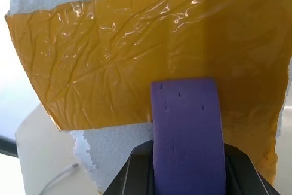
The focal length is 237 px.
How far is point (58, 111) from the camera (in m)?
0.094
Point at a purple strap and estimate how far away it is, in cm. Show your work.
Location: (184, 123)
Edge pixels: (154, 176), (225, 175)
Apparent size = √((225 − 154)² + (176 − 175)²) = 71 px
Real size ≈ 2.1 cm
Depth = focal length × real size ÷ apparent size = 237 × 2.1 ÷ 71 = 7.0 cm
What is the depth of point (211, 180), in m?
0.068
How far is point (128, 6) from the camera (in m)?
0.073
